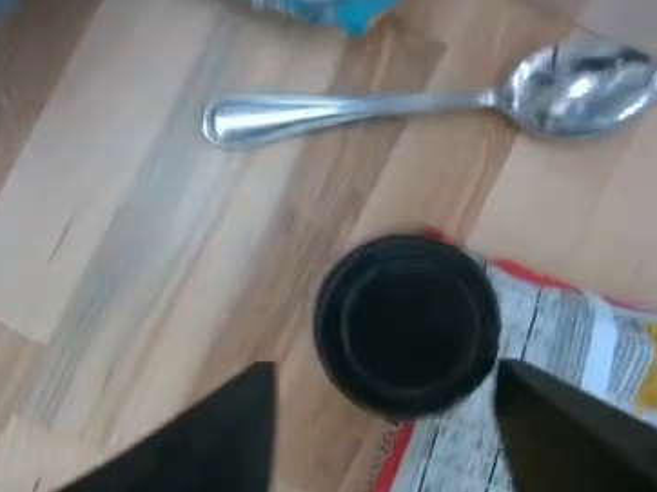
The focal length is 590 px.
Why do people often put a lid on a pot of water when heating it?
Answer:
A lid traps heat, so the water boils sooner.
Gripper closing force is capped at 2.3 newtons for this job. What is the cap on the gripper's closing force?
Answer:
2.3 newtons
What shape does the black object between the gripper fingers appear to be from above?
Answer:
It looks round.
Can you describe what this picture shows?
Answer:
A gripper's dark fingers reach over a striped wooden surface holding a spoon, a round black object and a printed packet with red edges.
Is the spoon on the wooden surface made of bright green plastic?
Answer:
No, the spoon is shiny and silver-coloured, like metal.
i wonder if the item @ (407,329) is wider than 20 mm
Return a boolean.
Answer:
True
